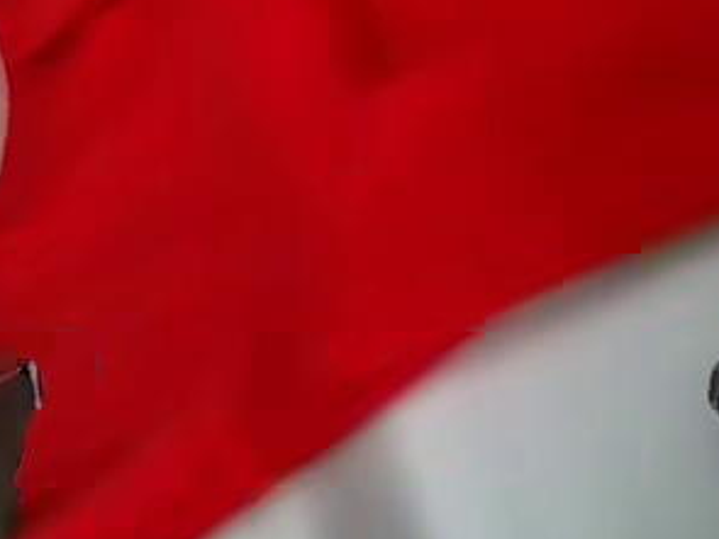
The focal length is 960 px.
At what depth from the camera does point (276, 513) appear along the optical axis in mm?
163

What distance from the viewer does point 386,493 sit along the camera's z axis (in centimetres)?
14.8

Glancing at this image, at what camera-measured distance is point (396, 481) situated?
0.481 feet

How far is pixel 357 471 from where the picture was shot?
0.152 meters

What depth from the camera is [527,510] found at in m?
0.129

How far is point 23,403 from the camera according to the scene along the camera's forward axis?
9.8 cm

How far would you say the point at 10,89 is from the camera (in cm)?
25.3

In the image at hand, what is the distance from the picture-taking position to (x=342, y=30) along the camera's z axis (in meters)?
0.166

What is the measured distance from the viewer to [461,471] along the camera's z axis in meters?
0.139
